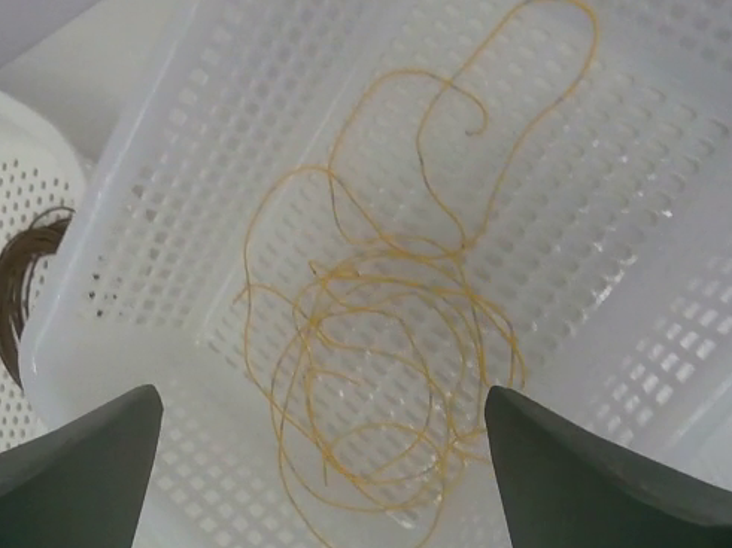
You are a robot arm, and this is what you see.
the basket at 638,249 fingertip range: 21.1 cm.
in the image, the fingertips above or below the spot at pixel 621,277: Below.
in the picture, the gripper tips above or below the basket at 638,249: Below.
